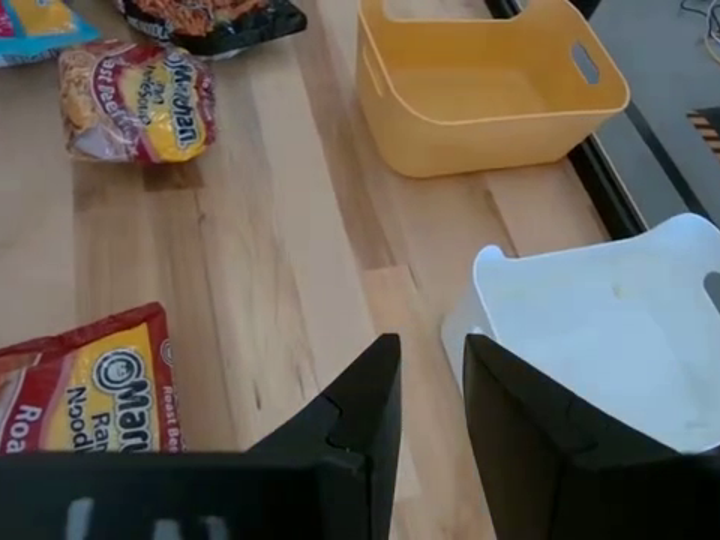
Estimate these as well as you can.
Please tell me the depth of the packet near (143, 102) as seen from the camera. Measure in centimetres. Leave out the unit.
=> 32.5
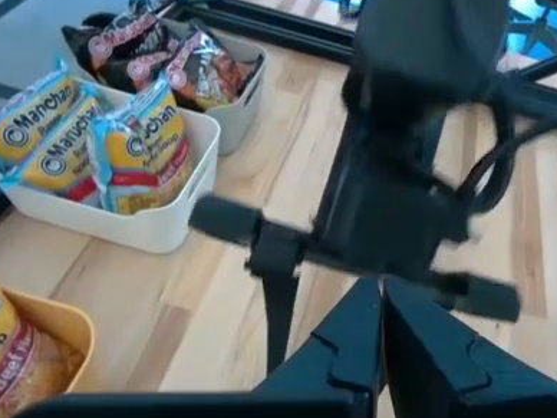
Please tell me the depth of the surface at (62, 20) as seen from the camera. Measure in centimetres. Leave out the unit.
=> 219.5
